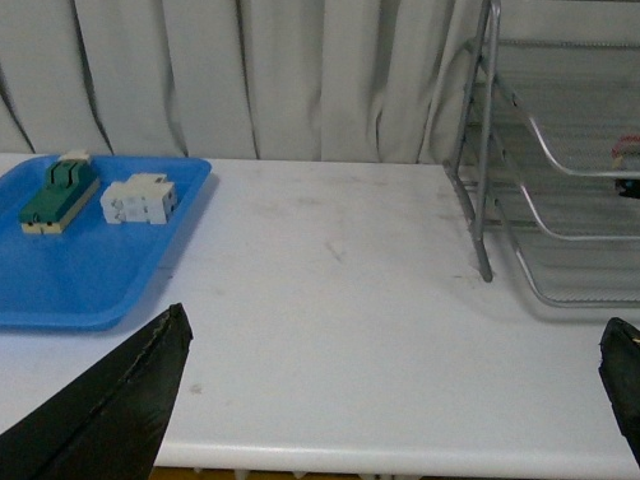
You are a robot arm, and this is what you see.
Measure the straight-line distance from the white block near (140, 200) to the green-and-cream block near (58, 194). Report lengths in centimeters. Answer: 10.9 cm.
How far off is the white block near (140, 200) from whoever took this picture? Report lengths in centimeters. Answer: 60.1 cm.
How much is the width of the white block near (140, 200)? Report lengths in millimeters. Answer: 87 mm.
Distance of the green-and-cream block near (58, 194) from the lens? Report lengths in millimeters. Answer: 616 mm.
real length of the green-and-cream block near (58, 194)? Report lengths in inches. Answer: 4.8 in.
